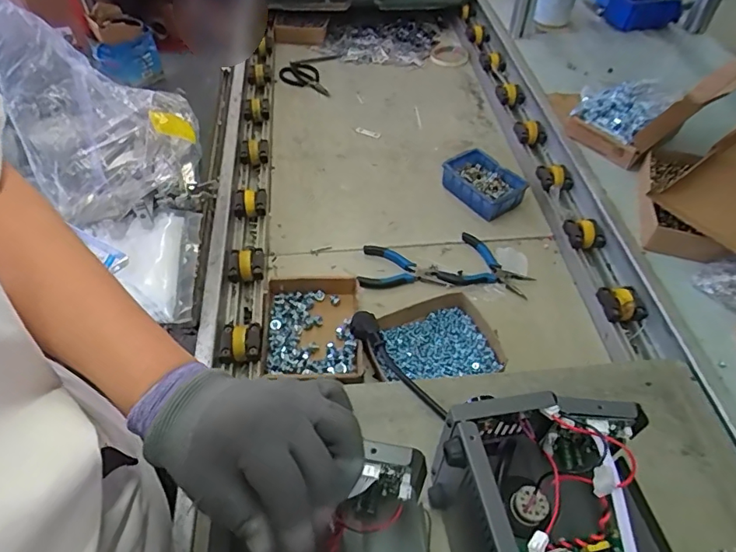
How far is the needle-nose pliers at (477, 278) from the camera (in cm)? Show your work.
Opposite edges: (463, 232), (533, 280)
True size parallel to the image plane ≈ 13.9 cm
Size in pixels = sqrt((533 - 463)^2 + (280 - 232)^2) = 85 px
Focal length ≈ 500 px
Depth = focal length * true size / size in pixels = 500 * 13.9 / 85 = 81.8 cm
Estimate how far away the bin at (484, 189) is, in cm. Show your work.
Opposite edges: (447, 159), (516, 207)
True size parallel to the image plane ≈ 15.5 cm
Size in pixels = sqrt((516 - 447)^2 + (207 - 159)^2) = 84 px
Depth = focal length * true size / size in pixels = 500 * 15.5 / 84 = 92.3 cm
